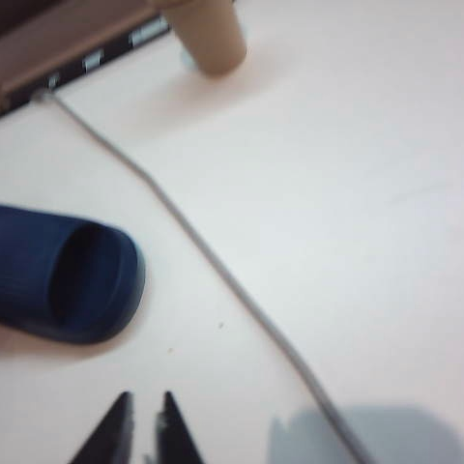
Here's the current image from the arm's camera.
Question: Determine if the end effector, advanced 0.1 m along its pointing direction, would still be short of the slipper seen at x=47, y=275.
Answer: Yes

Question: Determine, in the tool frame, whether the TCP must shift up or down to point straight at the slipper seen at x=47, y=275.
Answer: Down

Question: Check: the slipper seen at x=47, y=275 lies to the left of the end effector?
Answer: Yes

